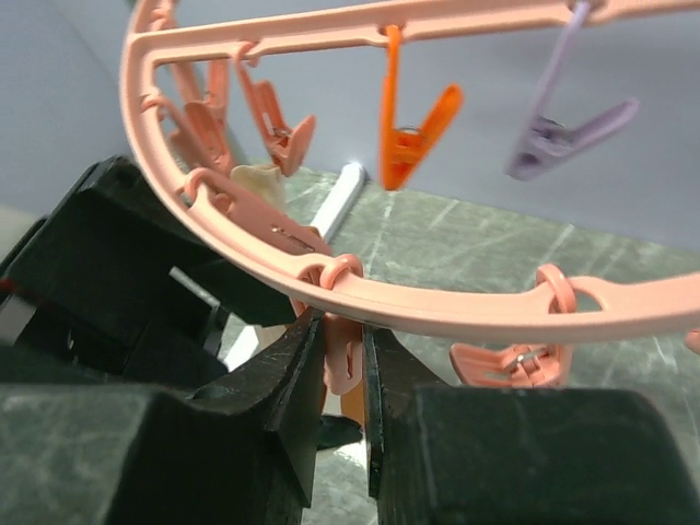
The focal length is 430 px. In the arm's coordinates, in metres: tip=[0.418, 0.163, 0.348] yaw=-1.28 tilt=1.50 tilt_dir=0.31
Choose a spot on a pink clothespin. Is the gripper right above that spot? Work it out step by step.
Pink clothespin: pixel (286, 142)
Spot straight below the gripper: (342, 313)
Gap right in the picture ≈ -0.036 m
Gap up in the picture ≈ 0.110 m
Picture right, in the arm's axes = (cos(yaw), sin(yaw)) = (cos(-1.28), sin(-1.28)) = (0.287, -0.958)
Picture up, in the arm's axes = (-sin(yaw), cos(yaw)) = (0.958, 0.287)
Move = gap right × picture right + gap up × picture up = -0.036 × (0.287, -0.958) + 0.110 × (0.958, 0.287) = (0.095, 0.066) m
New position = tip + move = (0.418, 0.163) + (0.095, 0.066) = (0.513, 0.229) m
Length of the move = √(0.095² + 0.066²) = 0.116 m
Lined up (within 0.02 m)? 0.116 ≥ 0.02, so no
